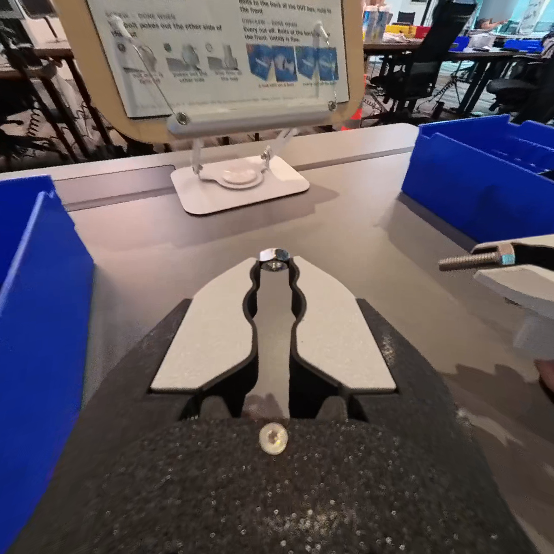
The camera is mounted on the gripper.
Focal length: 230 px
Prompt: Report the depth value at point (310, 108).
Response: ~11.5 inches

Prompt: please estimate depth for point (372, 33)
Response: ~79.8 inches

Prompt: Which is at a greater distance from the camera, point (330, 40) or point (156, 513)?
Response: point (330, 40)

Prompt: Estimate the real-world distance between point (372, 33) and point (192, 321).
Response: ~118.7 inches

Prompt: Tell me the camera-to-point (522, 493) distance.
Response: ~6.2 inches

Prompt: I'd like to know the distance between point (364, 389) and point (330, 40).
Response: ~16.2 inches

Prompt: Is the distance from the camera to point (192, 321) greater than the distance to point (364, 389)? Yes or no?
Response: yes

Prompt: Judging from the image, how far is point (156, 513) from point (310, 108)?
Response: ~14.2 inches

